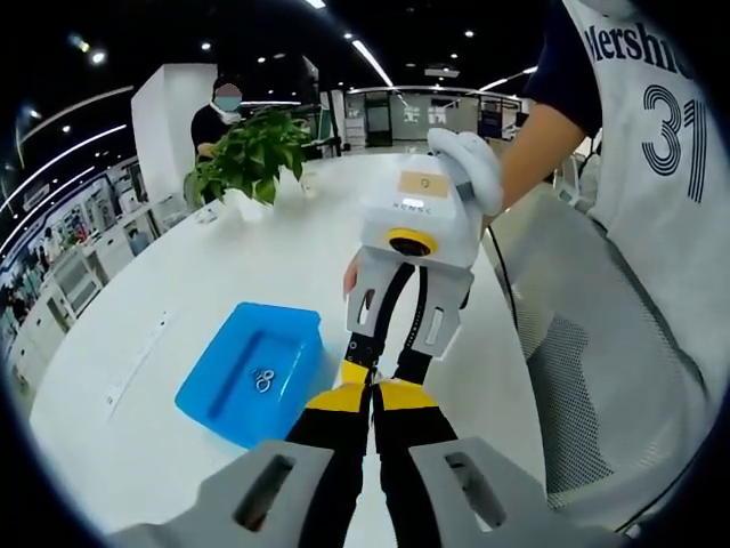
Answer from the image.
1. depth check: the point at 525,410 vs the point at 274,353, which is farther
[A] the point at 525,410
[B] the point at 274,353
B
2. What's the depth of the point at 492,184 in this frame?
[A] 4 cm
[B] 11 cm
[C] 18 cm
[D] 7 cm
B
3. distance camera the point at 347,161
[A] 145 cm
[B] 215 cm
A
